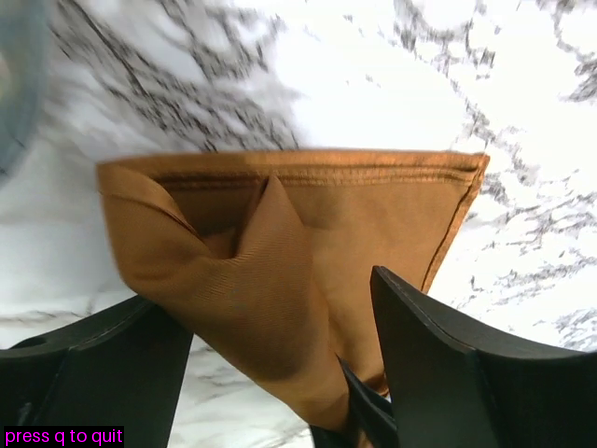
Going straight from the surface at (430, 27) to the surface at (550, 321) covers 34.8 cm.
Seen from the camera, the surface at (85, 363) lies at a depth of 7.0 cm.
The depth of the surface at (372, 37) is 12.4 cm.
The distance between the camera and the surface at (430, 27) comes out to 13.0 cm.
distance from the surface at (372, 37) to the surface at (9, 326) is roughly 16.6 cm
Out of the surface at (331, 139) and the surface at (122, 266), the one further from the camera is the surface at (331, 139).
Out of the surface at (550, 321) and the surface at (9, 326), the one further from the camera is the surface at (550, 321).
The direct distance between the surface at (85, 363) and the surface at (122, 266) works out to 3.3 cm.
